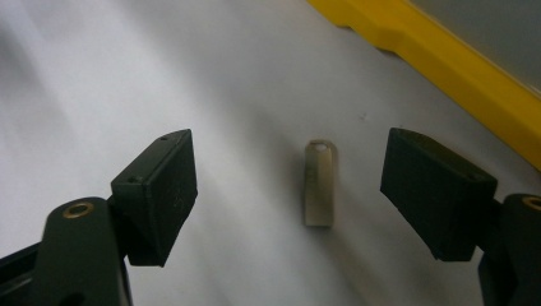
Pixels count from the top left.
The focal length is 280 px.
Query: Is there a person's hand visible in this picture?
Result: No, there isn't.
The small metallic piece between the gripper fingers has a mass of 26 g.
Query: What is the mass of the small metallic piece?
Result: 26 g
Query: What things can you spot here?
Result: Two dark gripper fingers, a small metallic piece, a yellow-edged object and a pale surface.
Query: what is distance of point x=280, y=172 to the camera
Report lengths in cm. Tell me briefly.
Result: The camera is 13.1 centimeters from point x=280, y=172.
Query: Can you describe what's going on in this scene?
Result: A robot gripper with its two dark fingers apart hovers over a pale surface. A small metallic piece with a rounded, holed end lies between the fingers. The edge of something yellow crosses the upper right corner.
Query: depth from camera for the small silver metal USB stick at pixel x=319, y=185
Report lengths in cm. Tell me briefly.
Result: About 12.5 centimeters.
